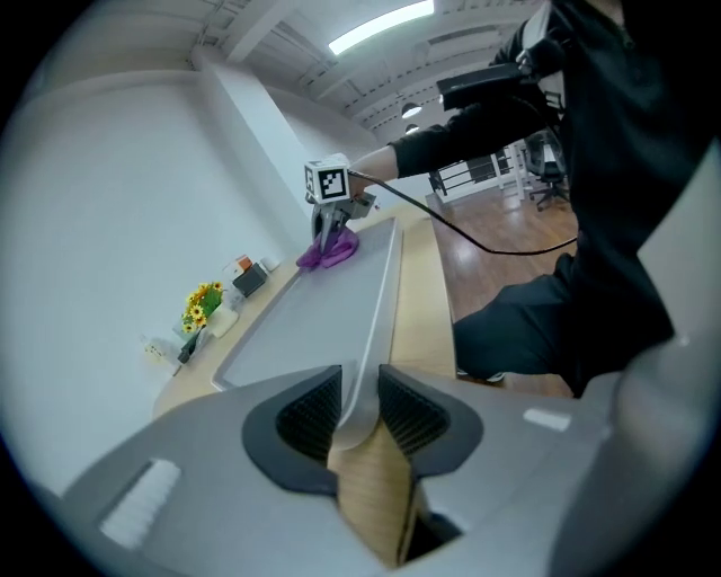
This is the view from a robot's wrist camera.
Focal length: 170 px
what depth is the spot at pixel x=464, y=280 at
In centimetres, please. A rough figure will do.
126 cm
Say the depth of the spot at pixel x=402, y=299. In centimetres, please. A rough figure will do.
17 cm
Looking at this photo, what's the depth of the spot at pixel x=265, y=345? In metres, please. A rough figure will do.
0.22 m
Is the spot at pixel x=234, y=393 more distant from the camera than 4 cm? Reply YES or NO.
YES
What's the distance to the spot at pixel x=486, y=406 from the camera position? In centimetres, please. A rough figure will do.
5 cm
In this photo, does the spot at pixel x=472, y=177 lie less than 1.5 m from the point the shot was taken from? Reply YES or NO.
NO
